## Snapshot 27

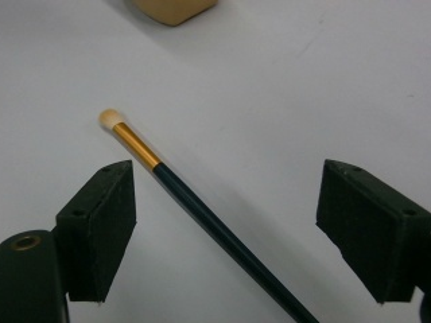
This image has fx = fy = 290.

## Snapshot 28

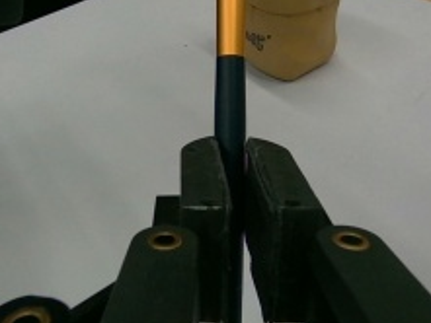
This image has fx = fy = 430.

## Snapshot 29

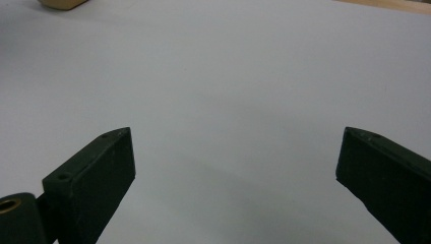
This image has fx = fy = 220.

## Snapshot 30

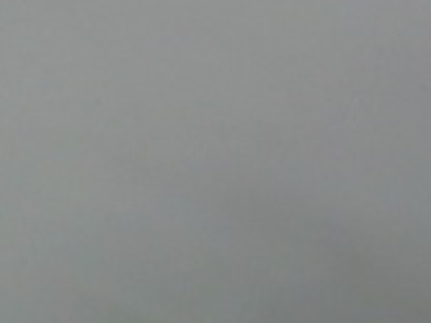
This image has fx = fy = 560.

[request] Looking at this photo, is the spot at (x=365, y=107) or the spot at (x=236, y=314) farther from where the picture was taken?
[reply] the spot at (x=365, y=107)
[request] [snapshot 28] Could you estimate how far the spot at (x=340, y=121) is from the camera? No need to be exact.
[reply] 0.30 metres, roughly.
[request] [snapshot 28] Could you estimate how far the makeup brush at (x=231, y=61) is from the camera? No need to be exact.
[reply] 0.09 metres from the camera.
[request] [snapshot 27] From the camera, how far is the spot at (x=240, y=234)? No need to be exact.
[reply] It's 0.14 metres away.
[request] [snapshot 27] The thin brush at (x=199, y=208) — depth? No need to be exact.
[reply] 0.14 metres or so.
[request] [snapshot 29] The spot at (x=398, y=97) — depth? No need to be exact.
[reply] Maybe 0.20 metres.
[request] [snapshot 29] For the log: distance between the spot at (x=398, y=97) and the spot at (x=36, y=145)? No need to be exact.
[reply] I'd say 0.31 metres.
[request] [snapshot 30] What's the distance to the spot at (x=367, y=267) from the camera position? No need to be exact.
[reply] Somewhere near 0.20 metres.
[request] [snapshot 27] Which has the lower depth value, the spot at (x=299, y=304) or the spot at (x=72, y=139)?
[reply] Looks like the spot at (x=299, y=304).
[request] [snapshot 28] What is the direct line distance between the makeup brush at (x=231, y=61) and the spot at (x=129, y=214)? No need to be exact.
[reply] 0.19 metres
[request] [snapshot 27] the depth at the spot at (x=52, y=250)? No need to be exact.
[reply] The depth is 0.06 metres.
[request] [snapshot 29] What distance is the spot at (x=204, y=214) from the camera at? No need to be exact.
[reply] Estimated at 0.14 metres.
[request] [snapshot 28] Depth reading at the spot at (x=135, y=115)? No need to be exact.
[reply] Roughly 0.33 metres from the viewpoint.
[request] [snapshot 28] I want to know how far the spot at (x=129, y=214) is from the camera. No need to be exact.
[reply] Looks like 0.26 metres.
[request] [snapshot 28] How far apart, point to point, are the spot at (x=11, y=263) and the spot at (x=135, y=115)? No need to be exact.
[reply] About 0.14 metres, straight-line.
